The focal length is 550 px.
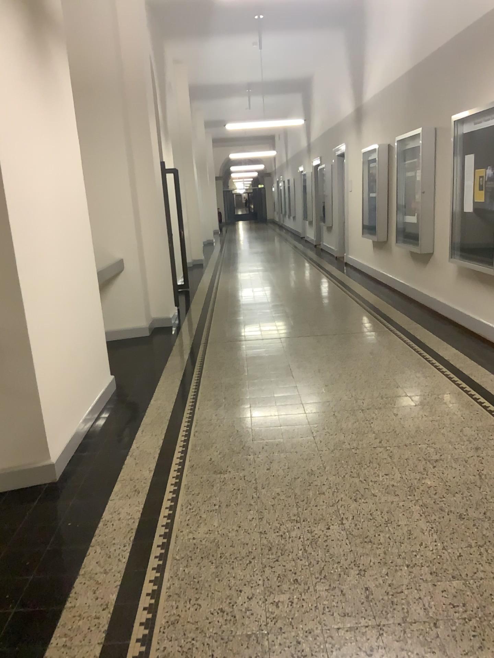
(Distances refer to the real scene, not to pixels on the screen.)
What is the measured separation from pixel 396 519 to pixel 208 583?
3.11ft

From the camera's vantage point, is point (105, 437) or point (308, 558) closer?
point (308, 558)

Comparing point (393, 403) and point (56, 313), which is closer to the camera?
point (56, 313)

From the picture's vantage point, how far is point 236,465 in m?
3.23

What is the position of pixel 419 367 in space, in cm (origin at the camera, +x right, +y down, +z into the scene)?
(150, 40, 474)

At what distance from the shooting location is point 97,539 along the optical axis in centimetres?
259

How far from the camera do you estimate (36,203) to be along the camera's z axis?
321 cm

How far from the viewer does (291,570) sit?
230 cm

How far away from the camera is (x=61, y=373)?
347cm

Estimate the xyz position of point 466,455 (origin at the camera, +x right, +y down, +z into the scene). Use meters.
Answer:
(1.27, 0.77, 3.16)

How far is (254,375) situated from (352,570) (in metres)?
2.64

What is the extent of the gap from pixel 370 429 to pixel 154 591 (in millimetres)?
1860

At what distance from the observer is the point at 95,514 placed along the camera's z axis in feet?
9.22

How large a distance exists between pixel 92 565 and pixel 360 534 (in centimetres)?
120

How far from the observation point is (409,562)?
2.31 meters

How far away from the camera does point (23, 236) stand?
299cm

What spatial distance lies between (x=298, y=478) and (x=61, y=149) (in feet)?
8.74

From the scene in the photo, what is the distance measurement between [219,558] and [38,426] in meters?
1.39

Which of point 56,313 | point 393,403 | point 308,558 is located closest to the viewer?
point 308,558

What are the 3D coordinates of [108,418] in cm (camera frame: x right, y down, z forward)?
(-102, 72, 407)

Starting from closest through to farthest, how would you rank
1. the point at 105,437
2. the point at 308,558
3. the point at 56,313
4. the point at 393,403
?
1. the point at 308,558
2. the point at 56,313
3. the point at 105,437
4. the point at 393,403

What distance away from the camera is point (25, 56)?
129 inches
